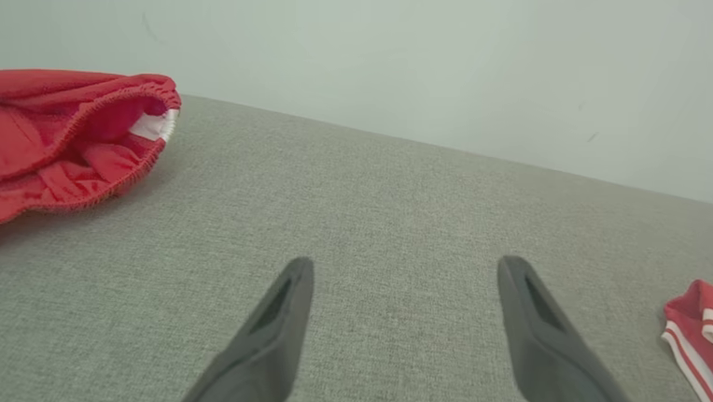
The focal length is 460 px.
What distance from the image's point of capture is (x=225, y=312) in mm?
216

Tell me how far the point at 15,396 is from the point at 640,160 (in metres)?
0.703

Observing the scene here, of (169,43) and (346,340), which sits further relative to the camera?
(169,43)

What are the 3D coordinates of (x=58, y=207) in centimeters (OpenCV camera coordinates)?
(-15.3, 0.4, 24.4)

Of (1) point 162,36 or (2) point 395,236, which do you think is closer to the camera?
(2) point 395,236

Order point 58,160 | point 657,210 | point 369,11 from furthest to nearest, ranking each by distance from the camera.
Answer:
point 369,11
point 657,210
point 58,160

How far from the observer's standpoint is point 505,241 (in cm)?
29.4

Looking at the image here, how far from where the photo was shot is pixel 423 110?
0.613m

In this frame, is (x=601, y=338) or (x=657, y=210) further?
(x=657, y=210)

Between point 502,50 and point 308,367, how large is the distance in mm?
501

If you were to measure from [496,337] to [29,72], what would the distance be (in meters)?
0.323

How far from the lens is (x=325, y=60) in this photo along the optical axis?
1.967 ft

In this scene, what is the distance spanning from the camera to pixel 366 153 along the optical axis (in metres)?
0.395

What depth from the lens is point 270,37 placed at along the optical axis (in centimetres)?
59.4

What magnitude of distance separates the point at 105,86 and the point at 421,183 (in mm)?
223

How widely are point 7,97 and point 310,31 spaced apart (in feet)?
1.167

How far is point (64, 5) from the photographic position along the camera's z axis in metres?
0.602

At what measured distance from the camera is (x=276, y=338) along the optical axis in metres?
0.083

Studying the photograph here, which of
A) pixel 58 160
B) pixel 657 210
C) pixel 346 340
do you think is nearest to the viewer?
pixel 346 340

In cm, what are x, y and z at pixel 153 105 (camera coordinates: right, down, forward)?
(-12.4, -5.8, 29.7)

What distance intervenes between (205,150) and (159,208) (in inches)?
3.34

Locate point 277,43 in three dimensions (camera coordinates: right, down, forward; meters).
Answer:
(-0.096, -0.193, 0.596)

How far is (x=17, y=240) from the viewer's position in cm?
24.3
